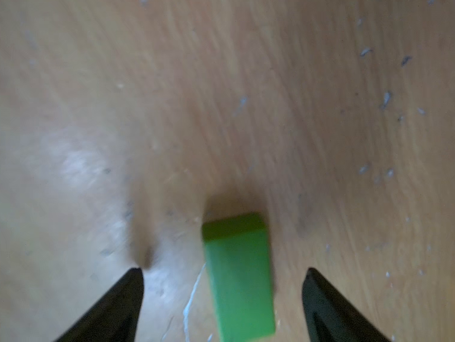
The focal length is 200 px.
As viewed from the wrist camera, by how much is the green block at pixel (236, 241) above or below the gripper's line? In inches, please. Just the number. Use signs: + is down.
-0.7
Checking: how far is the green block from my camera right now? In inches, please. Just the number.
3.6
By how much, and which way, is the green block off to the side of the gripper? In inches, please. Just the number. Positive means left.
-0.3
